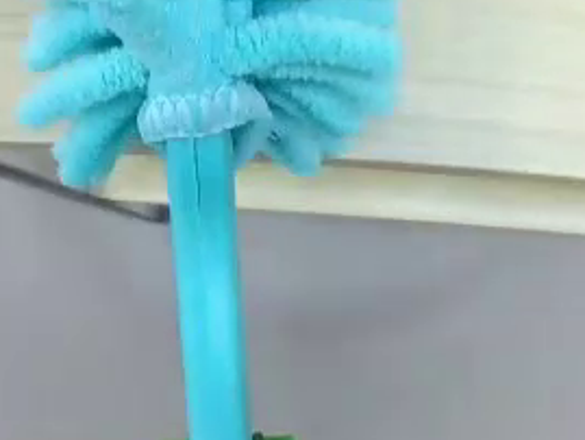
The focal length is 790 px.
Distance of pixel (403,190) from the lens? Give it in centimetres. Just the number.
35.7
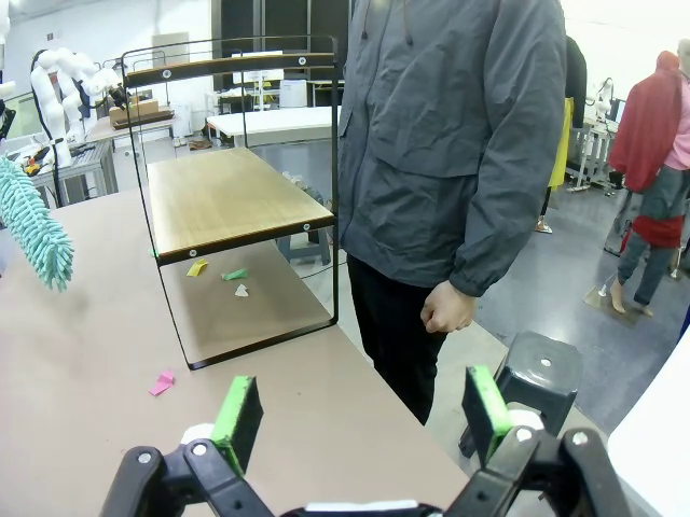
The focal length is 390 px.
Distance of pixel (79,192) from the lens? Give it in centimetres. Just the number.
239.0
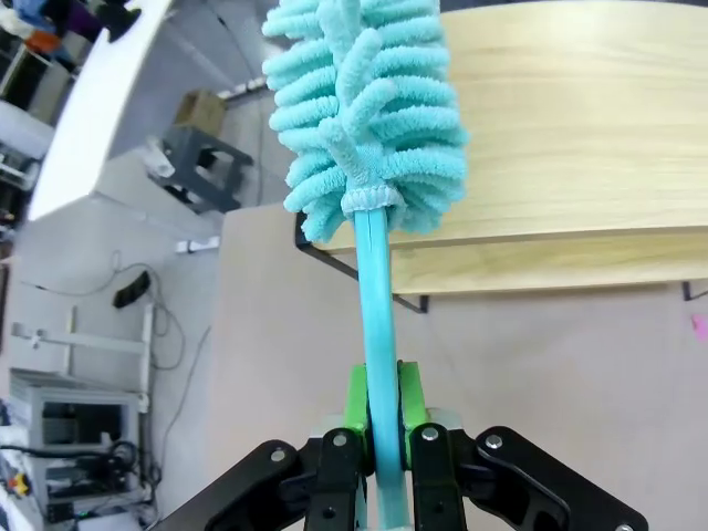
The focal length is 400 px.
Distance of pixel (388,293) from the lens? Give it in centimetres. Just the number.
11.9
